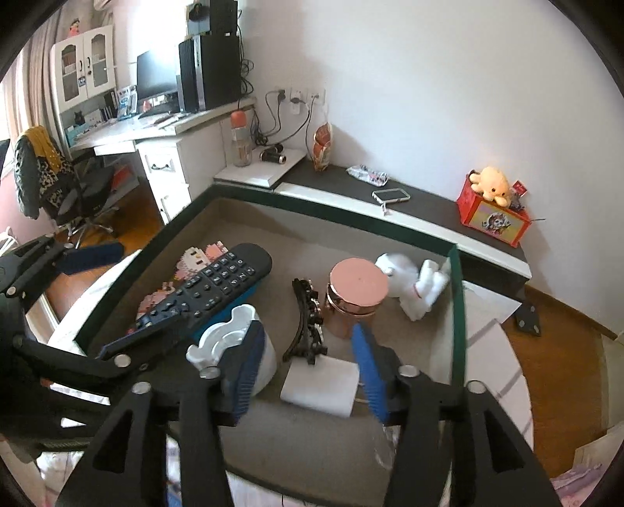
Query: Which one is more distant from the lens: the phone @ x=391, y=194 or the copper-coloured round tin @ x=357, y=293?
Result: phone
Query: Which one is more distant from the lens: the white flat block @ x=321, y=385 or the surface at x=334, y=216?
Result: surface at x=334, y=216
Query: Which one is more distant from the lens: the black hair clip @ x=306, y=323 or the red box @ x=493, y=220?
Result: red box
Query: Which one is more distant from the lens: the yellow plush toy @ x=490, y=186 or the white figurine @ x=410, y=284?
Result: yellow plush toy
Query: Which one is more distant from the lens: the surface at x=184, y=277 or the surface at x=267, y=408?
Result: surface at x=184, y=277
